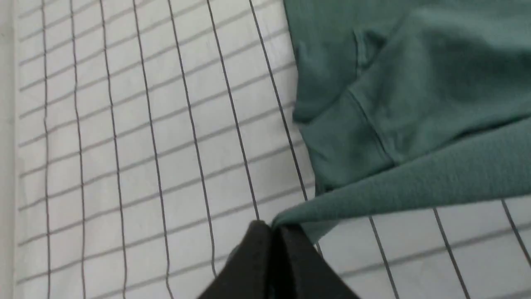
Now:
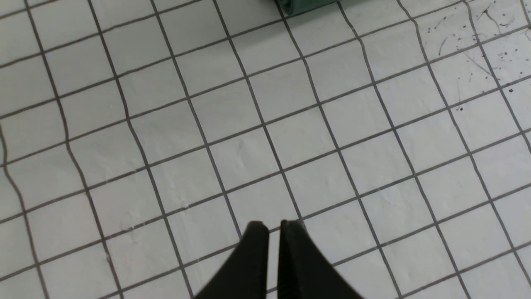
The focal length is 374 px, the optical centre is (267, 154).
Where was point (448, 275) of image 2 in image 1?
out of view
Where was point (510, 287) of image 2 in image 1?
out of view
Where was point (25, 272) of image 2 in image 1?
out of view
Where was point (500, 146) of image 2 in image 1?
out of view
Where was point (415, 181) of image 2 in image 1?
out of view
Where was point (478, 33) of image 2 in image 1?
out of view
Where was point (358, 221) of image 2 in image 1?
out of view
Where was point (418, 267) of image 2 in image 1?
out of view
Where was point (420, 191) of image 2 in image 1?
out of view
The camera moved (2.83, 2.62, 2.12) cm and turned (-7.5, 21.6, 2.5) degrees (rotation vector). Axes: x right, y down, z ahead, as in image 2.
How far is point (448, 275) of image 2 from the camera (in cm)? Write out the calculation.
In image 1: out of view, so can't triangulate
Depth by eye: about 28.5 cm
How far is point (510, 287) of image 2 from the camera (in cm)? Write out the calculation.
In image 1: out of view, so can't triangulate
Depth by eye: about 28.6 cm
